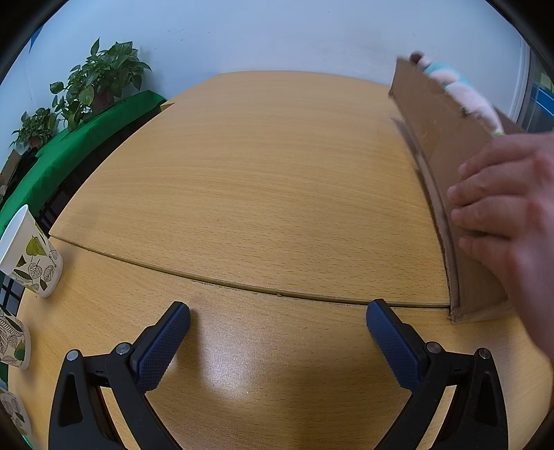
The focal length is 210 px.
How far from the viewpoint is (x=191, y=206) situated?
161mm

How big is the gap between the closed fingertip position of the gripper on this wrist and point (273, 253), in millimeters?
27

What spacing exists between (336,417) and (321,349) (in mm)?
39

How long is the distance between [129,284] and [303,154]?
0.636 ft

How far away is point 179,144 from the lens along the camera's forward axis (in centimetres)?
23.0

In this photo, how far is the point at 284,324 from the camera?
4.27 inches

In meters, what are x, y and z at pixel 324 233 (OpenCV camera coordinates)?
(0.032, -0.004, 0.143)

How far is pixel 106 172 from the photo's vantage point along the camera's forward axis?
0.21 metres

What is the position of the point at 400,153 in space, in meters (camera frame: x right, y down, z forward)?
(0.152, -0.105, 0.215)

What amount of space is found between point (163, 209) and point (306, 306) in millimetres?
136

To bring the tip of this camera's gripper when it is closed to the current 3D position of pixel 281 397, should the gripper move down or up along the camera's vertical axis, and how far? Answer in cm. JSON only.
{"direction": "down", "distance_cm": 4.3}

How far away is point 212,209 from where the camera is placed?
0.16m

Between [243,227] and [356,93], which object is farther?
[356,93]

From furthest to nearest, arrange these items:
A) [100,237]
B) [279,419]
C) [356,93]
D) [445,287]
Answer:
[356,93]
[100,237]
[445,287]
[279,419]

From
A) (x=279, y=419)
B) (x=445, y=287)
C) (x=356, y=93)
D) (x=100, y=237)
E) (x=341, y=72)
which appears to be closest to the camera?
(x=279, y=419)

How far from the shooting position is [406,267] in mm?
126

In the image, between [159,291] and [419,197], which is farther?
[419,197]

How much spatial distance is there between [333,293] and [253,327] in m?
0.05

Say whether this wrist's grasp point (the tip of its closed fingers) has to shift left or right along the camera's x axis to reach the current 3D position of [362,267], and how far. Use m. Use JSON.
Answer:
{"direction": "right", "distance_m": 0.054}

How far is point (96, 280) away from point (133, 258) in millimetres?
42

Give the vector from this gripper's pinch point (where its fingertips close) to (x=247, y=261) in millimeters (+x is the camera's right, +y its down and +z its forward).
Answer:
(-18, -21, 0)

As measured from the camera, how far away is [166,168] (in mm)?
199

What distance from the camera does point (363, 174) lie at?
0.18 m

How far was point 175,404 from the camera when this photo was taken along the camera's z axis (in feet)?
0.26

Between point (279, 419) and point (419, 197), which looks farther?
point (419, 197)

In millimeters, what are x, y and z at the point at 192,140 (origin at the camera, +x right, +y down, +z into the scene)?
(-107, -125, 234)

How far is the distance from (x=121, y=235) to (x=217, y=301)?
4.31 inches
